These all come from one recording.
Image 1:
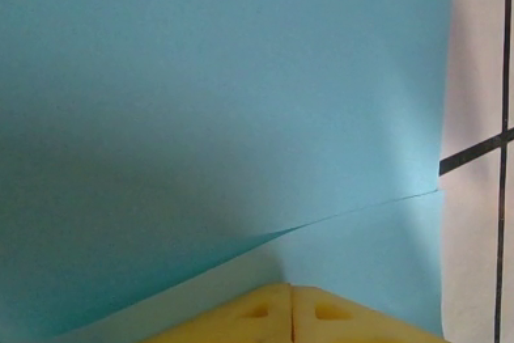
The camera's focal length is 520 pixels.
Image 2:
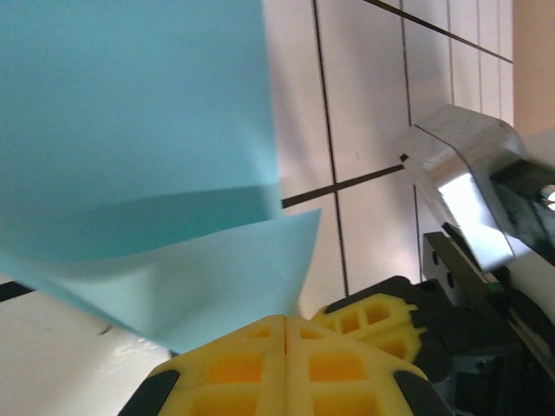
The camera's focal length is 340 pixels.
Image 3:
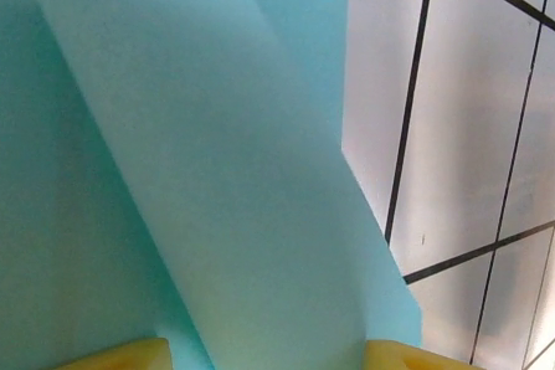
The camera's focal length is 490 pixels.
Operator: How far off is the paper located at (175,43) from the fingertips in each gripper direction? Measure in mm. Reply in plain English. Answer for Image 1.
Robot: Travel 16 millimeters to the left, 50 millimeters up and 3 millimeters forward.
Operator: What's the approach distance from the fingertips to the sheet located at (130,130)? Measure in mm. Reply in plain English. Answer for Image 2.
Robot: Looks like 29 millimeters.
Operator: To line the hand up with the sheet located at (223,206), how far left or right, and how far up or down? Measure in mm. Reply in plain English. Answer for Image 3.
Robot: 6 millimeters to the left and 36 millimeters up should do it.
